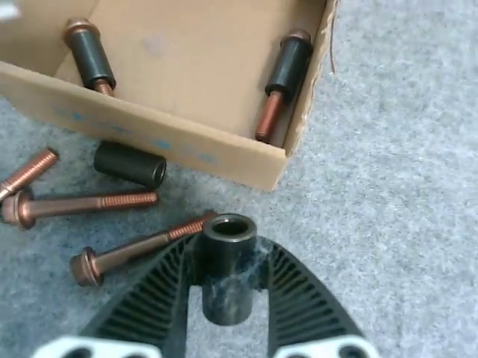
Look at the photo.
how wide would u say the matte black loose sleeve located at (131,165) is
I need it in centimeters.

1.8 cm

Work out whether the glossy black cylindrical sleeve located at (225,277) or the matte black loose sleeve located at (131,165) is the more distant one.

The matte black loose sleeve

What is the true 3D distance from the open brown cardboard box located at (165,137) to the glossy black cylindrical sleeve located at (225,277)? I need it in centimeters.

8.2 cm

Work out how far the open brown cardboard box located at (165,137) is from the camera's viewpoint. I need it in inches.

6.4 in

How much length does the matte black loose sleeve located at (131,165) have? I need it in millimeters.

38 mm

